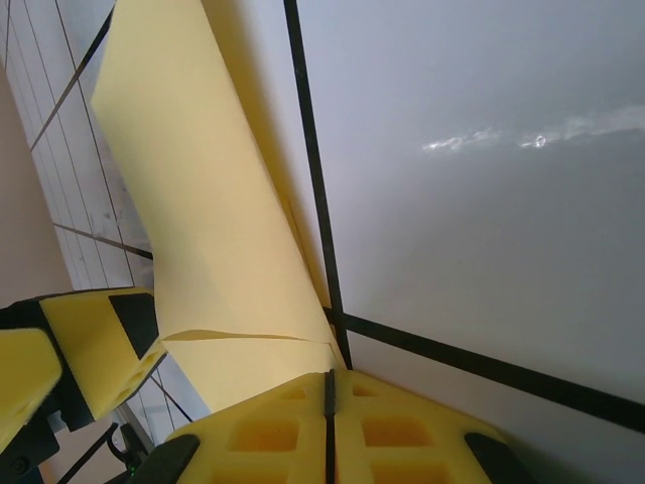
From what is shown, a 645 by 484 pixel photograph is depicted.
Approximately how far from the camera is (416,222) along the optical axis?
66 millimetres

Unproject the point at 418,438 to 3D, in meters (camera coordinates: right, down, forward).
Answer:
(0.017, 0.034, 0.069)

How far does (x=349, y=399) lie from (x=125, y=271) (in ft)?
0.741

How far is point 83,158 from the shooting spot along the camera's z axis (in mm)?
270

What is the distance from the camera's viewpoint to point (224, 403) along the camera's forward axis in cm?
15.4

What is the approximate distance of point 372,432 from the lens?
7.1cm

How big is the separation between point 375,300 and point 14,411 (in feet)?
0.325

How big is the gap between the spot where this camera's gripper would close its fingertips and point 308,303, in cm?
2.2

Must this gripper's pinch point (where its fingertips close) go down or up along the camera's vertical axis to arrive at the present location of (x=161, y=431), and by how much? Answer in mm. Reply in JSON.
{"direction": "down", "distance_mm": 113}

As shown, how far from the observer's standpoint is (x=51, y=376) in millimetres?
109

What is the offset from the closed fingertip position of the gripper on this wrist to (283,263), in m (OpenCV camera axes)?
(-0.011, -0.030, 0.004)

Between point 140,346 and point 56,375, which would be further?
point 140,346

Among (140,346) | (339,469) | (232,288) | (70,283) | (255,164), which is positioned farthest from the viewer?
(70,283)

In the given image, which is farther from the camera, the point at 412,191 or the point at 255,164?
the point at 255,164

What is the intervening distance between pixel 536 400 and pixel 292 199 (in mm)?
61

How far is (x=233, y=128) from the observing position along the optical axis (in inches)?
3.84

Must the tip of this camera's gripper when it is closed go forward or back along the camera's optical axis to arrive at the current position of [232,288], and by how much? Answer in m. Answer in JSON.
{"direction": "forward", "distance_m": 0.028}

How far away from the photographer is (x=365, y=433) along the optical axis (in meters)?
0.070

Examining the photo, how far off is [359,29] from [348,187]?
0.027m

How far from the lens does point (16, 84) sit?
0.457m

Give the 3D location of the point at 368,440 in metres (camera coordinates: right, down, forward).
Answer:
(0.008, 0.035, 0.071)

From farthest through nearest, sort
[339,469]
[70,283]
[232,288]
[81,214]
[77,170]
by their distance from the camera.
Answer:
1. [70,283]
2. [81,214]
3. [77,170]
4. [232,288]
5. [339,469]

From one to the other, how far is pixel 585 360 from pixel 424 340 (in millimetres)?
26

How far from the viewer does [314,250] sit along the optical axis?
90 millimetres

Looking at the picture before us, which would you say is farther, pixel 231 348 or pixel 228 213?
pixel 231 348

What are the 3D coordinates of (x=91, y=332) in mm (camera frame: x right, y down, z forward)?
(-97, 36, 166)

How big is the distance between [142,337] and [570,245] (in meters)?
0.160
